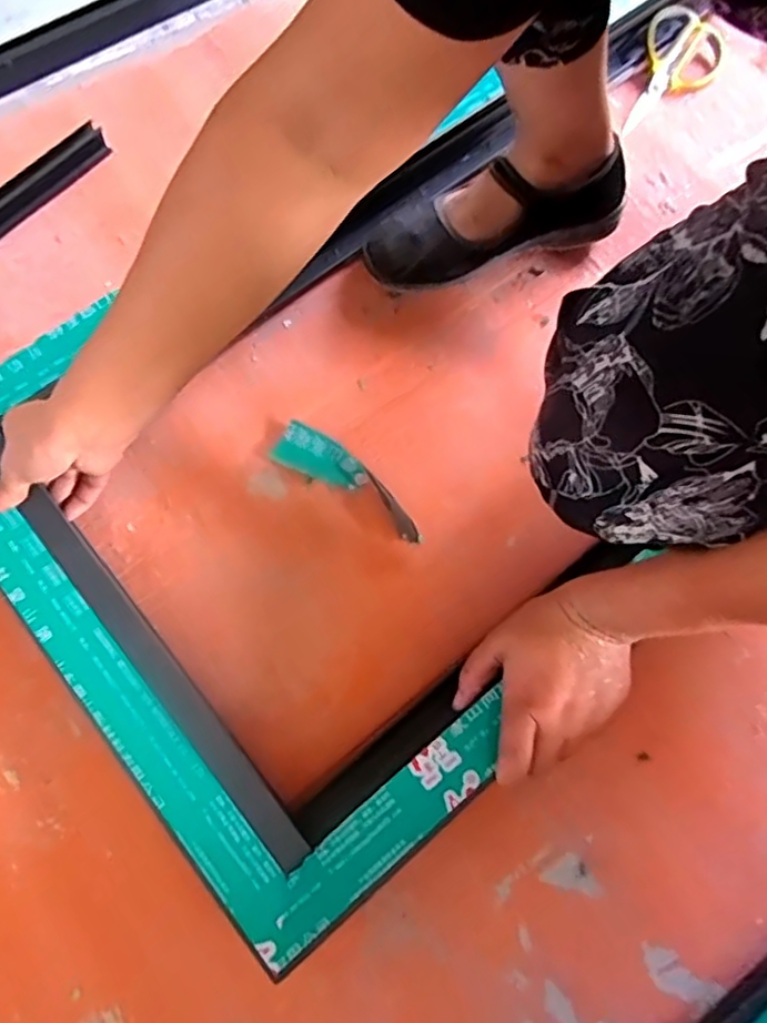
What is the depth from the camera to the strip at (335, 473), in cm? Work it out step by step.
Edge pixels: (271, 447), (420, 537)
Real span across the view ≈ 15.1 cm
Span in the image = √((420 − 271)² + (537 − 447)²) = 174 px
Focal length ≈ 660 px
Depth = focal length × real span / span in the image = 660 × 15.1 / 174 = 57.3 cm
